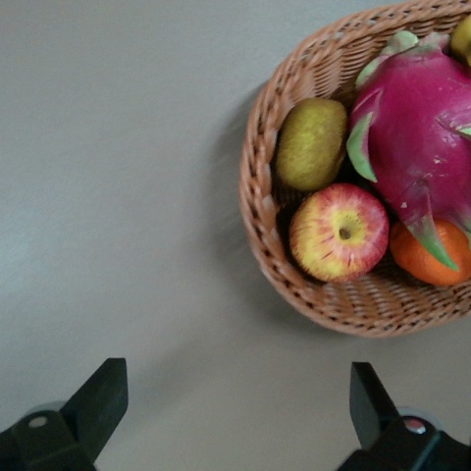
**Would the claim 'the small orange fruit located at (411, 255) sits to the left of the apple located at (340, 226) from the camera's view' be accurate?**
No

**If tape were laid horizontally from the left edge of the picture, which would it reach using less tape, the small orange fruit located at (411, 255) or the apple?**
The apple

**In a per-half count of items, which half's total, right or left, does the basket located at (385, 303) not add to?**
Left

